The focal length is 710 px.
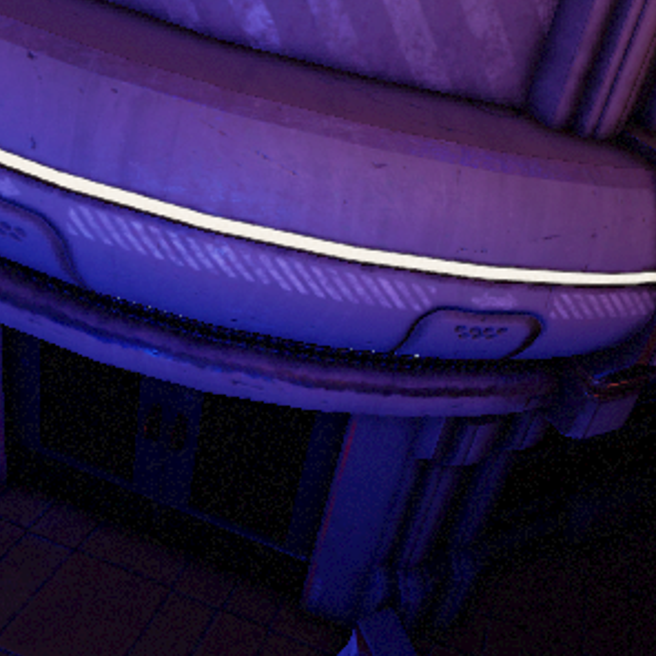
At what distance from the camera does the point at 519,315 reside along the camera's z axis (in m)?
3.20

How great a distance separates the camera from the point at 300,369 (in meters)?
3.86

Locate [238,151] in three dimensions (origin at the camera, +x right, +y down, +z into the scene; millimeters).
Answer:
(-337, -713, 2873)

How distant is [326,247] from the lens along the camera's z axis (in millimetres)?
3015

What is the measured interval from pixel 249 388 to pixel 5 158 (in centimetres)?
155

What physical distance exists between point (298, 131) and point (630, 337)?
2.06 m

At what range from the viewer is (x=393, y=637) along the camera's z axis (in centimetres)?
539

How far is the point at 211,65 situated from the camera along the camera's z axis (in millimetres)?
3123

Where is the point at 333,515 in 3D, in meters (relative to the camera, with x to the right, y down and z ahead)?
(0.10, 1.42, 5.75)

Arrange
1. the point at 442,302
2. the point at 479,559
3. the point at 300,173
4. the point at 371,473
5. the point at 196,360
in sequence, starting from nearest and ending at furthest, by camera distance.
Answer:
the point at 300,173
the point at 442,302
the point at 196,360
the point at 371,473
the point at 479,559

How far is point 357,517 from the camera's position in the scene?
5.67 m

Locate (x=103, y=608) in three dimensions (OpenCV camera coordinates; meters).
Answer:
(-1.69, 2.16, 6.30)

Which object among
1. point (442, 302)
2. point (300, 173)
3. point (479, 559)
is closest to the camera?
point (300, 173)

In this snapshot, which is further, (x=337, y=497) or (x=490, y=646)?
(x=490, y=646)

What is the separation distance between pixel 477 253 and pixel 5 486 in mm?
5573

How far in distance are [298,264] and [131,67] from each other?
1028 mm

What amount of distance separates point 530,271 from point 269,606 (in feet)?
14.5

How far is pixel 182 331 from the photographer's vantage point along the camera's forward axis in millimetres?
3896

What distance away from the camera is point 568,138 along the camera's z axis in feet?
11.1

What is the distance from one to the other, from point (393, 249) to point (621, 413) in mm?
2117

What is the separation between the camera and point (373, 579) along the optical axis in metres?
5.87

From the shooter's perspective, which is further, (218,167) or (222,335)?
(222,335)

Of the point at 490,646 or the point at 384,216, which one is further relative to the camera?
the point at 490,646
